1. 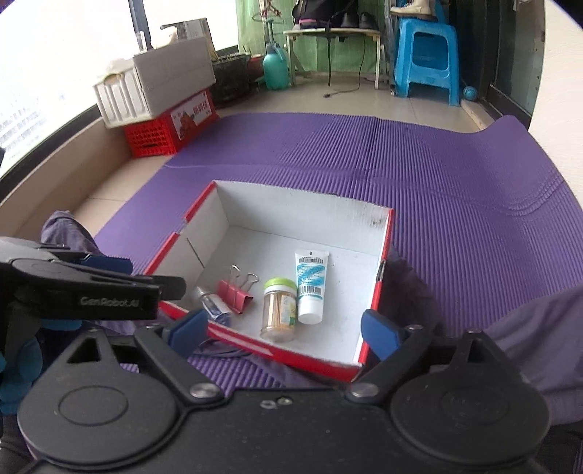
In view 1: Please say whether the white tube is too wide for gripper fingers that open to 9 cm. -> Nope
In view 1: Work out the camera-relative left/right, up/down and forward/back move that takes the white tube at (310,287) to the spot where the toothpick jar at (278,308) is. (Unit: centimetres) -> 4.2 cm to the left, 2.3 cm down, 2.4 cm back
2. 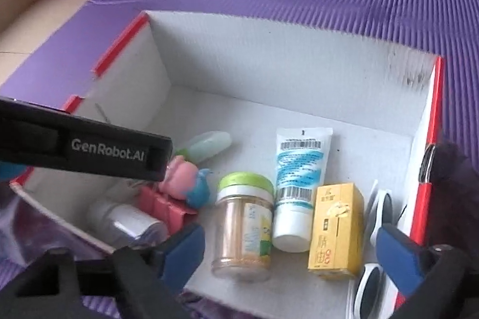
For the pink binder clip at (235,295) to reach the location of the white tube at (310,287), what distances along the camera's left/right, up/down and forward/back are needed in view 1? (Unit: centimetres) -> 10.4 cm to the right, 1.4 cm up, 1.3 cm back
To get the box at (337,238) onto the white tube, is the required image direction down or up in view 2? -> Up
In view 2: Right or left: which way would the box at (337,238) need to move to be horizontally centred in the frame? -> Left
